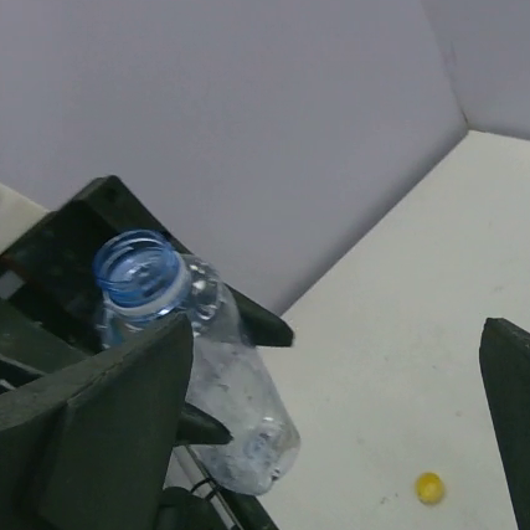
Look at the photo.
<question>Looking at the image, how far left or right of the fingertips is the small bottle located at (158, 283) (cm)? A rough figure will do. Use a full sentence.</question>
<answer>For the fingers to line up with the small bottle located at (158, 283), the hand should shift 6 centimeters to the left.</answer>
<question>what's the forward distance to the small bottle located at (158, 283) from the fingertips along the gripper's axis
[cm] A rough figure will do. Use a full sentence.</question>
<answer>The fingertips would come level with the small bottle located at (158, 283) after a forward move of 4 centimeters.</answer>
